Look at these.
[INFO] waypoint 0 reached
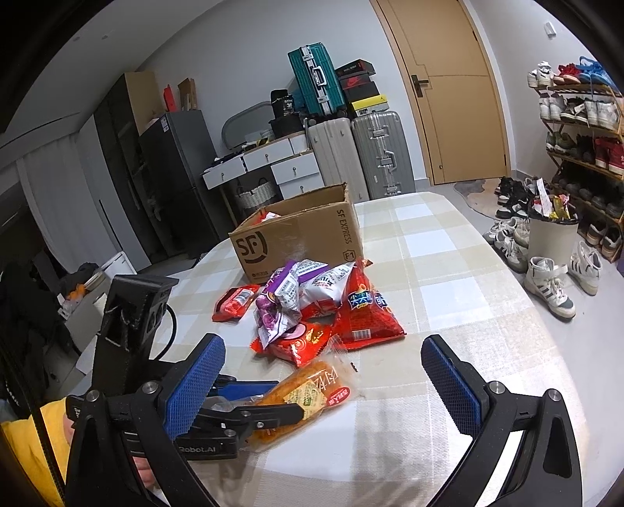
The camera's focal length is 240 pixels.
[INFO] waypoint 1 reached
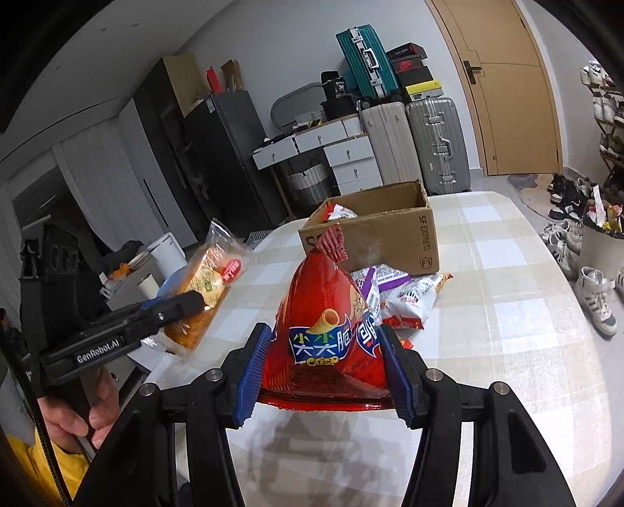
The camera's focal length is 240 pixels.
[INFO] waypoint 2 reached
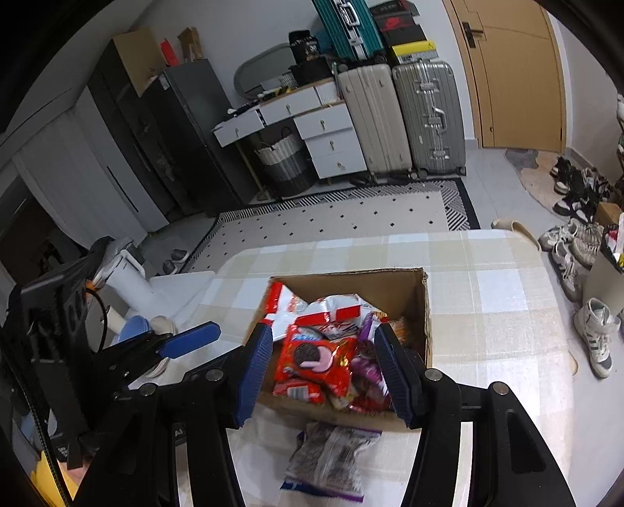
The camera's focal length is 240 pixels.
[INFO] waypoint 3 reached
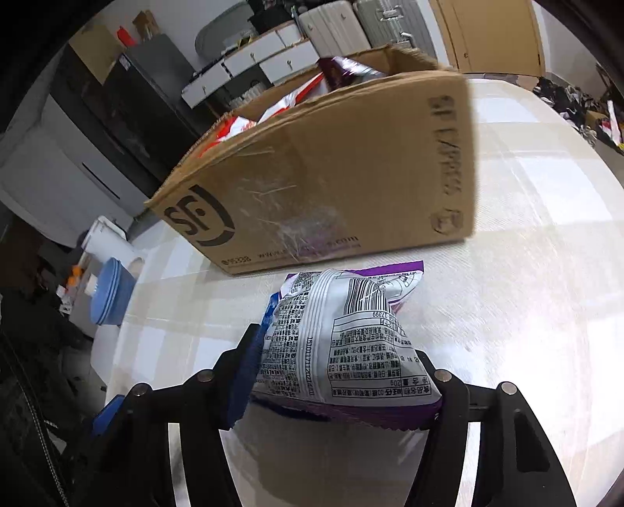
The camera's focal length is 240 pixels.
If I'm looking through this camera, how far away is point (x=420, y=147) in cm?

8.7 centimetres

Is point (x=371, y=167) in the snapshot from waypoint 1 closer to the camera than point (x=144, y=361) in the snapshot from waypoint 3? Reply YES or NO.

NO

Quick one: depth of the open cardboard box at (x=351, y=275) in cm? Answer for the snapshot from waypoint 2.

28.4 centimetres

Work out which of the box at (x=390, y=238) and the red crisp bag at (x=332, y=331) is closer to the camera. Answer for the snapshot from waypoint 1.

The red crisp bag

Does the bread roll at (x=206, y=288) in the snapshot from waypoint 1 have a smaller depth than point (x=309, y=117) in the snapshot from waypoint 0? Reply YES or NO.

YES

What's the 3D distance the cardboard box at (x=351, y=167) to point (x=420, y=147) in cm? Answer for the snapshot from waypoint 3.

3.3 centimetres

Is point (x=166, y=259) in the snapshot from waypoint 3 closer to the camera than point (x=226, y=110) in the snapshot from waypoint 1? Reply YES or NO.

YES

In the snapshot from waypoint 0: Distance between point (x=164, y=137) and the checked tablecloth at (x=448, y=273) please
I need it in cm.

242.2 centimetres

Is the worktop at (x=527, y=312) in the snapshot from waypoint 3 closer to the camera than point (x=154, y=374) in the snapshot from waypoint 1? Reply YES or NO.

YES

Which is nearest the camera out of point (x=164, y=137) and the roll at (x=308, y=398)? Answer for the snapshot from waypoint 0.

The roll at (x=308, y=398)

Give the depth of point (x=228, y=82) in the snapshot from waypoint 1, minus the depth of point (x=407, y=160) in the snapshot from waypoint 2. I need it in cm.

36.9 centimetres

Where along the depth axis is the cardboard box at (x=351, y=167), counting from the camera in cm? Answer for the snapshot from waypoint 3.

10.2 centimetres

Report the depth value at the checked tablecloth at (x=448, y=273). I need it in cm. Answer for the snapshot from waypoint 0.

30.3 centimetres

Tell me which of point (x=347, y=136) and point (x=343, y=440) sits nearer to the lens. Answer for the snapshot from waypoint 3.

Point (x=347, y=136)

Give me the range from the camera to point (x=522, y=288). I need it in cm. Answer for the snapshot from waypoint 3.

10.6 centimetres

